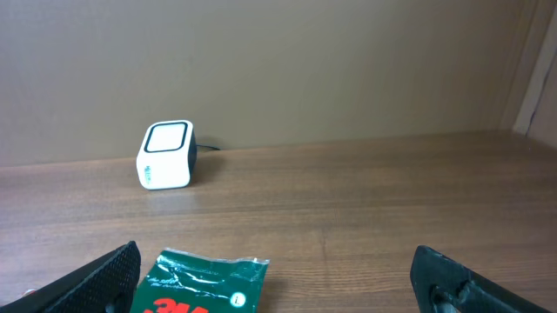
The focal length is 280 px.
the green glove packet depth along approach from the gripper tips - 0.136 m
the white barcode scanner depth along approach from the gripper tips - 0.375 m
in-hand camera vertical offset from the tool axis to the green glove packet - down: 0.170 m
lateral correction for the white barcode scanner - left: 0.192 m
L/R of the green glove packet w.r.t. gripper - left
